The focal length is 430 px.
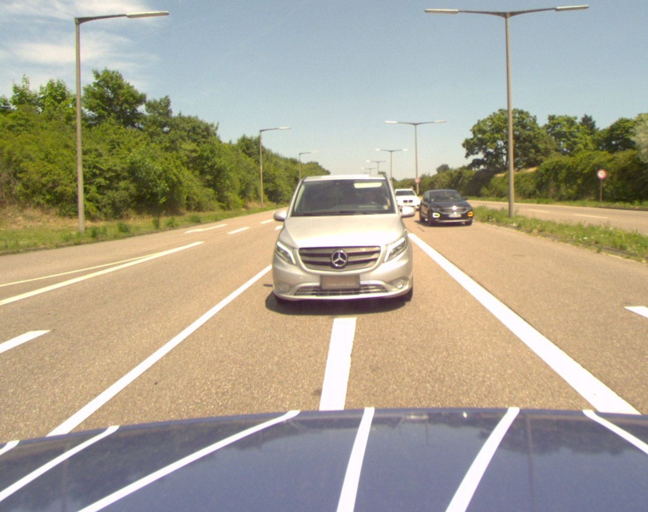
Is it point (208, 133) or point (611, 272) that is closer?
point (611, 272)

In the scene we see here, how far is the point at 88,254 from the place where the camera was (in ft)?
47.5

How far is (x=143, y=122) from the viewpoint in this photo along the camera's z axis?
30.4 meters

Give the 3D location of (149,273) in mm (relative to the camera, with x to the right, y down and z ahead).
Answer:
(-3856, 328, 10289)

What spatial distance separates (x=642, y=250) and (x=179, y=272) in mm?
10022

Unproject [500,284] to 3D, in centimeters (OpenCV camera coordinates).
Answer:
(310, 48, 724)

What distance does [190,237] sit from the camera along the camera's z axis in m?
18.4

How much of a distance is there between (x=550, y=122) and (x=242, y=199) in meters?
61.7

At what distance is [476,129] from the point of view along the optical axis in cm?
5825

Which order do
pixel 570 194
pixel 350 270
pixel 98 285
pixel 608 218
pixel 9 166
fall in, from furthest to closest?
pixel 570 194 > pixel 9 166 > pixel 608 218 > pixel 98 285 > pixel 350 270

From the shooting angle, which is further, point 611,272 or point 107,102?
point 107,102

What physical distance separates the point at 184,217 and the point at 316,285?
25911 millimetres

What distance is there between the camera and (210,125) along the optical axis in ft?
134

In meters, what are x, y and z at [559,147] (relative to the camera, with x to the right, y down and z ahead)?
(41.78, -19.02, 69.18)

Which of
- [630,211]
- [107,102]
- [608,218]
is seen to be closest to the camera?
[608,218]

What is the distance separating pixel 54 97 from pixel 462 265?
30879mm

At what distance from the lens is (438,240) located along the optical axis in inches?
533

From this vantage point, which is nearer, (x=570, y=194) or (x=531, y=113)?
(x=570, y=194)

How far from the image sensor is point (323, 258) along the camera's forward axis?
17.3 ft

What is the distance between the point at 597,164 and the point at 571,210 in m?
11.5

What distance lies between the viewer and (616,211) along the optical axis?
22.2 metres

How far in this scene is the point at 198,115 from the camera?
42198 mm

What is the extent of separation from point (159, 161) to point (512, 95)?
20832 mm
